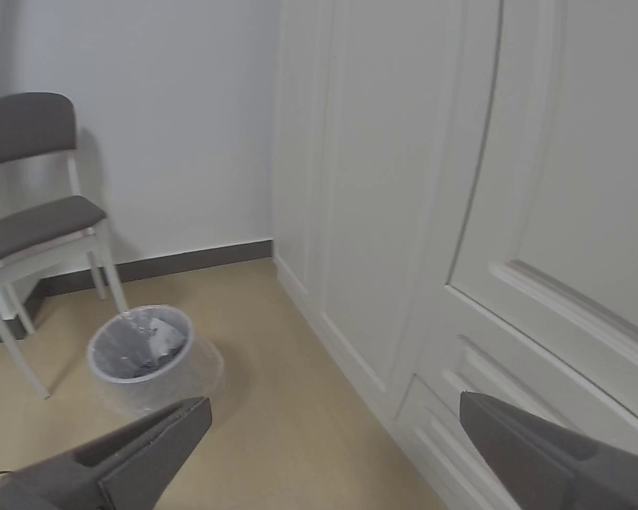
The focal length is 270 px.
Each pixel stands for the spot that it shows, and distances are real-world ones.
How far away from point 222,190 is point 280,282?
46.7cm

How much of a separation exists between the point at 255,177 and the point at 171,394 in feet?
3.075

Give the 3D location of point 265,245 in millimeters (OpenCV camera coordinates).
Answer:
(-262, -47, 1321)

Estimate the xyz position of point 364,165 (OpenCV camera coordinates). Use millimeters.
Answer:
(83, -168, 489)

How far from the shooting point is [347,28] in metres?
0.449

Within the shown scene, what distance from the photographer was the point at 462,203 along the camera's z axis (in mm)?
313

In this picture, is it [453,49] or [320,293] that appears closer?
[453,49]

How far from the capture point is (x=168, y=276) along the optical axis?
44.62 inches

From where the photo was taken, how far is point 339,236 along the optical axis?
2.006ft

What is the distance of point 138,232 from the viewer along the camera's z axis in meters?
1.018

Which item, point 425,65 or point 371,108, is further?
point 371,108

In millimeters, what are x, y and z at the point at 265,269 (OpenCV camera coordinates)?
(-253, 65, 1260)

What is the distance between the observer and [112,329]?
0.510m

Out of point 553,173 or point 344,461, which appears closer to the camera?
point 553,173

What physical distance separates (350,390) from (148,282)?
955mm

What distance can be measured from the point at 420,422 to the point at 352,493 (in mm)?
217

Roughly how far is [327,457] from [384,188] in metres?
0.578

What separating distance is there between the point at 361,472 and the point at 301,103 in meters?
0.916

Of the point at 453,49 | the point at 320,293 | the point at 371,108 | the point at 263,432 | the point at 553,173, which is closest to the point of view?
the point at 553,173

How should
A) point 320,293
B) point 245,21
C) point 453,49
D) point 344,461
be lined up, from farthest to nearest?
point 245,21 > point 320,293 > point 344,461 > point 453,49

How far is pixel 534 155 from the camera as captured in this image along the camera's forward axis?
0.219m

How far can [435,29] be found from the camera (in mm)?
284

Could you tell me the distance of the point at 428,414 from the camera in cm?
41.3
